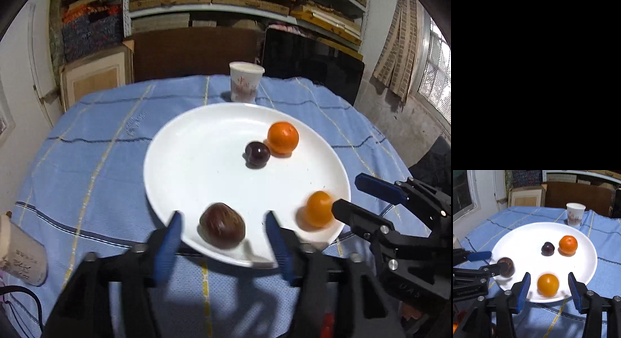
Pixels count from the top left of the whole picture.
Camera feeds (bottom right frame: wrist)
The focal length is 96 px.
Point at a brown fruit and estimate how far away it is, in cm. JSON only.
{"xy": [510, 266], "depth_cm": 17.7}
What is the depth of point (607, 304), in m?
0.063
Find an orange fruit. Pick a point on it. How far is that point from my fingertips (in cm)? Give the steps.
Where the fingertips would meet: at (550, 276), depth: about 12.9 cm
Orange fruit: at (548, 285), depth: about 14.1 cm
Forward = object depth - fingertip depth = 14.1 - 12.9 = 1.2 cm
Right of the fingertips: about -0.3 cm
Down from the fingertips: about 1.7 cm
Distance = sqrt(forward^2 + right^2 + down^2) = sqrt(1.2^2 + (-0.3)^2 + 1.7^2) = 2.1 cm
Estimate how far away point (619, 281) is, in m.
0.179
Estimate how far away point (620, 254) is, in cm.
24.3
